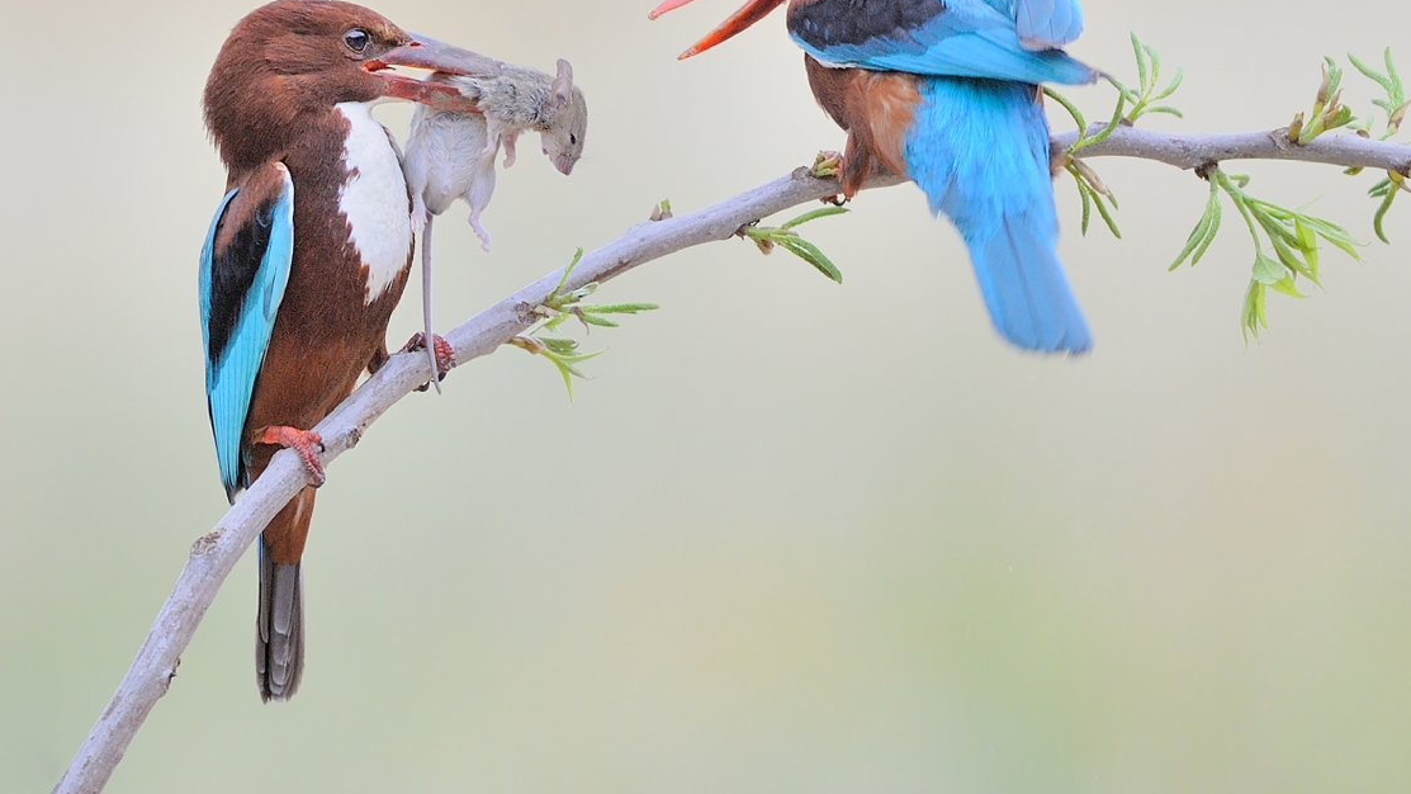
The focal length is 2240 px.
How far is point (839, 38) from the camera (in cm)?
79.1
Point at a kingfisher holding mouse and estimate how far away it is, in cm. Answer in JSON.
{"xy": [303, 255], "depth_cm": 76.1}
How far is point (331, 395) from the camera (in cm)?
78.2
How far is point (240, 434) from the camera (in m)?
0.78
